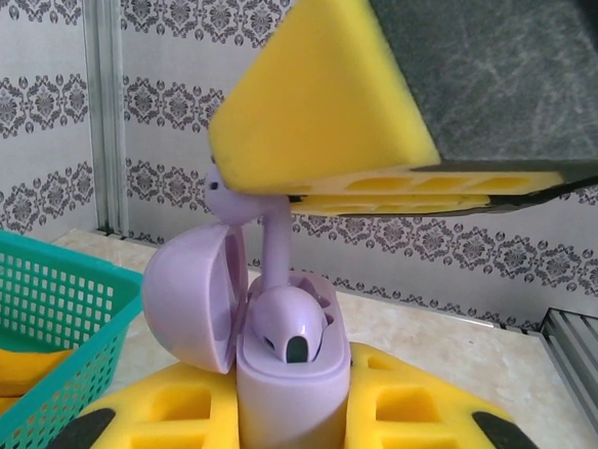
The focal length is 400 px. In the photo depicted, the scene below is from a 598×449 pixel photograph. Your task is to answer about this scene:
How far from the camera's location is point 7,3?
447 millimetres

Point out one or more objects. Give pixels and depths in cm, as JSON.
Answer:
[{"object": "lilac charging case", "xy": [291, 396], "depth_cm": 6.6}]

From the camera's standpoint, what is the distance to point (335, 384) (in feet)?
0.22

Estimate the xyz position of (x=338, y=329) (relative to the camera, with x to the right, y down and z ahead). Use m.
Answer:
(0.008, 0.020, 0.078)

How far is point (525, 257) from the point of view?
59.1 centimetres

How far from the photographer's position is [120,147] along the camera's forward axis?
0.65 m

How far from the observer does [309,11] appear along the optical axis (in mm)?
61

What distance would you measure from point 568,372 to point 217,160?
58.4 cm

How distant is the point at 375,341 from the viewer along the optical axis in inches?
19.36

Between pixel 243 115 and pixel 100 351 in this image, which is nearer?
pixel 243 115

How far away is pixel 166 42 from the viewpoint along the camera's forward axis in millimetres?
578

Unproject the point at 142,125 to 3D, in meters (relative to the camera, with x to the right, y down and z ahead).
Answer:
(-0.251, -0.158, 0.637)

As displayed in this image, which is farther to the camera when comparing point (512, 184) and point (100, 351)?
point (100, 351)

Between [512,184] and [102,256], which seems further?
[102,256]

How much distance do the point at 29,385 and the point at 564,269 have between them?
660 millimetres

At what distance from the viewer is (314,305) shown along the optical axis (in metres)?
0.07

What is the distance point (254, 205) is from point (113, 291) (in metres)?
0.34

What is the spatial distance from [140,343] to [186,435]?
0.41 meters
